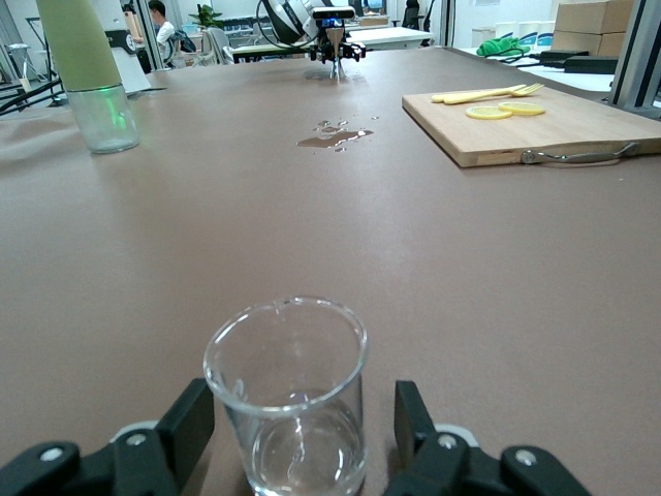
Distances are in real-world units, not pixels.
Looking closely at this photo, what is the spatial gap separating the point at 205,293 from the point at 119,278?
6.9 centimetres

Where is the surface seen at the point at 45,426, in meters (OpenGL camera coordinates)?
(-0.122, -0.075, -0.168)

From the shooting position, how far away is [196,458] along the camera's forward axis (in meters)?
0.136

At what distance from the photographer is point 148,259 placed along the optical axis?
0.941 ft

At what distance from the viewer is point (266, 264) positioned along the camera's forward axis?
27.1cm

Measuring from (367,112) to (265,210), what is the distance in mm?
382

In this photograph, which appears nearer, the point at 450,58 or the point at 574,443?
the point at 574,443

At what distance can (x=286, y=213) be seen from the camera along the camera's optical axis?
0.339 meters

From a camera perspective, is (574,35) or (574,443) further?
(574,35)

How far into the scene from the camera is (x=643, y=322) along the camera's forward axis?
0.196m

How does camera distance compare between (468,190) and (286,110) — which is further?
(286,110)

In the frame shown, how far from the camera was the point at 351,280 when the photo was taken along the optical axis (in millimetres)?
246

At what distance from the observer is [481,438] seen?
0.150m

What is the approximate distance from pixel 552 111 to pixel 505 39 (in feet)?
3.122

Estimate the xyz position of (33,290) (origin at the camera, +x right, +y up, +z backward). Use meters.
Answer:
(-0.198, -0.027, -0.262)

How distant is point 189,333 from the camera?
21.4cm

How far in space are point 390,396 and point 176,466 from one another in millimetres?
88

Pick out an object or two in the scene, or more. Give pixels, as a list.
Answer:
- glass (294,403)
